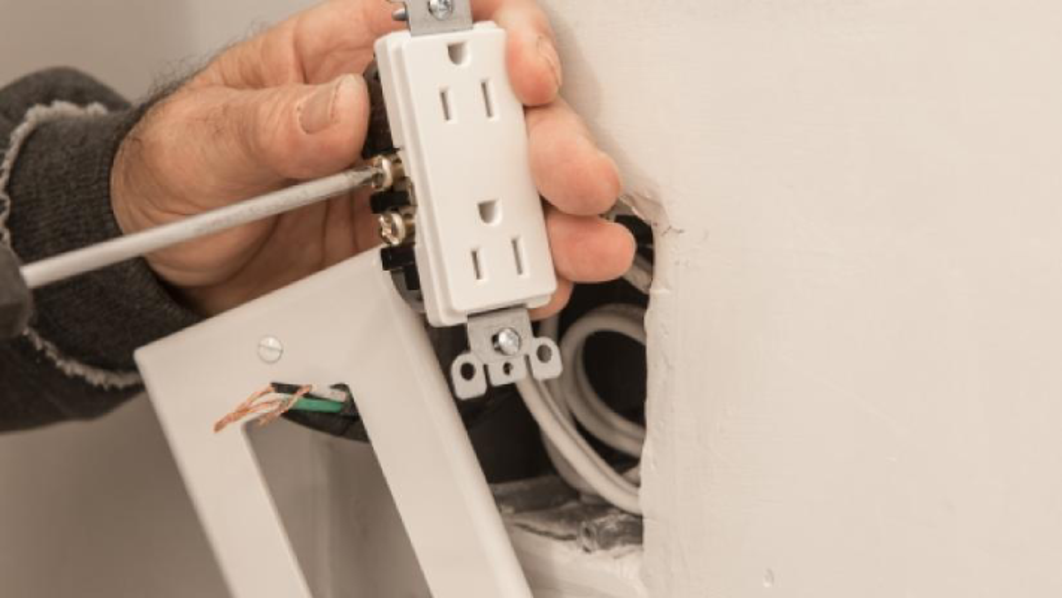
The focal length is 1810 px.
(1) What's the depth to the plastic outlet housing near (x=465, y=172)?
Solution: Around 16.9 inches.
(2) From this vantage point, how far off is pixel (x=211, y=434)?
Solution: It's 19.2 inches away.
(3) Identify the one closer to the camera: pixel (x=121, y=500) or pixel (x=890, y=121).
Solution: The nearer one is pixel (x=890, y=121).
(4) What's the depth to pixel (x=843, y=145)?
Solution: Roughly 16.1 inches from the viewpoint.
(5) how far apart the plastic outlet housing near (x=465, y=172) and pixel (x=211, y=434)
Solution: About 4.5 inches, straight-line.
